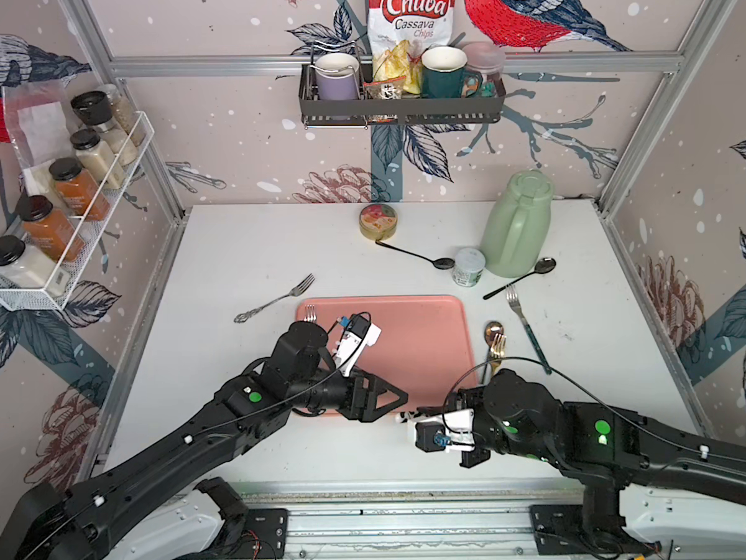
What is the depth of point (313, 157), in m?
1.144
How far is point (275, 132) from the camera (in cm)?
111.3
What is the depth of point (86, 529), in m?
0.413
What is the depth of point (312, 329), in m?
0.633
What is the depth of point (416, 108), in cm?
89.6
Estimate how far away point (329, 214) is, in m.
1.241
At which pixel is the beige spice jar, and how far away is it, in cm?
(96, 159), 77.4 cm
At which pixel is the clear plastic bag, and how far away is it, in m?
(41, 140), 0.720 m
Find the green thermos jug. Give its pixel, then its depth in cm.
(516, 228), 91.9 cm
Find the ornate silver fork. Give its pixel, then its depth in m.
(293, 293), 1.062 m
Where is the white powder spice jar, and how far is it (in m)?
(20, 266), 0.614 m
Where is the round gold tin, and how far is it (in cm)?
(377, 223), 115.6 cm
